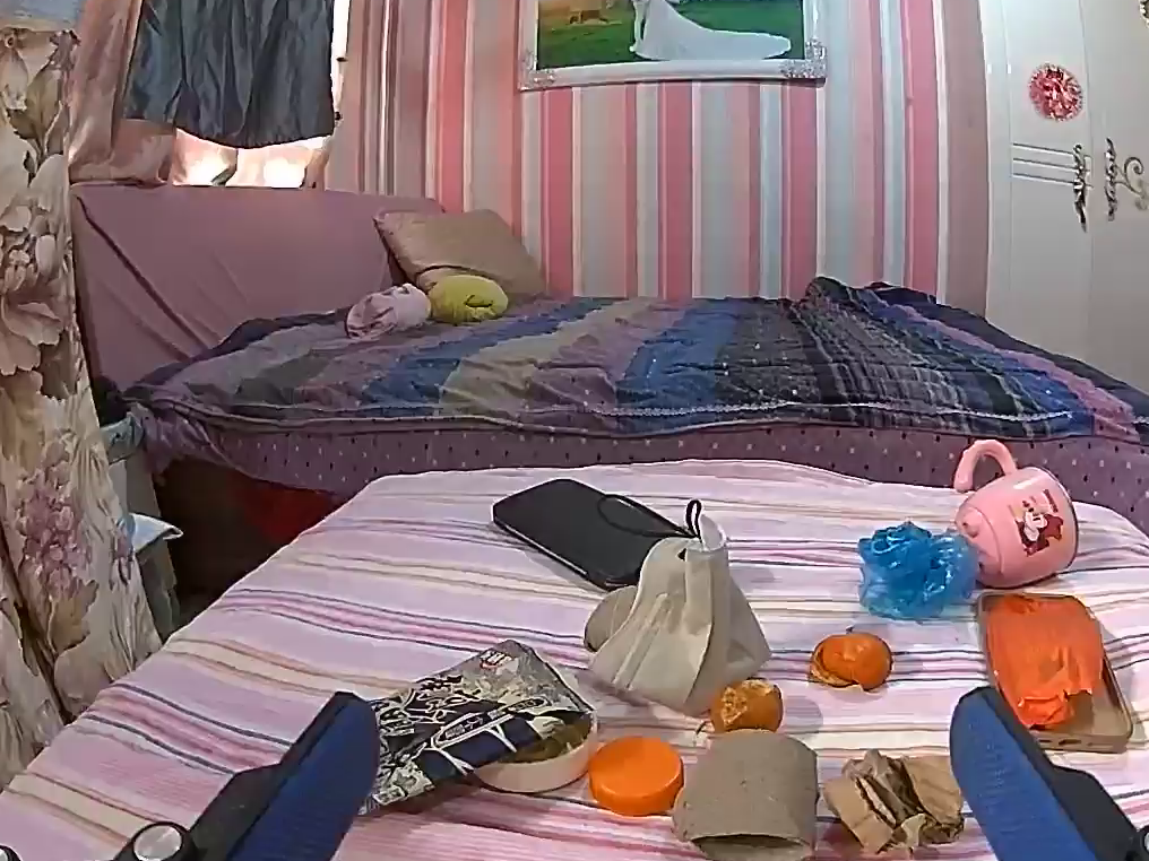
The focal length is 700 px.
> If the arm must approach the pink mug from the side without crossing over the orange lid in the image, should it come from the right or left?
Right
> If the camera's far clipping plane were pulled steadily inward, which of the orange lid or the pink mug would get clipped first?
The pink mug
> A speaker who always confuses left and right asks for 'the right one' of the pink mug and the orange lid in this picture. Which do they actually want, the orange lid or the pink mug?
The orange lid
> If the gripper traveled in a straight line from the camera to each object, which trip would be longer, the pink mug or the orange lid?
The pink mug
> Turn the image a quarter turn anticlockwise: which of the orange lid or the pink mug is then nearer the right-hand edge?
The orange lid
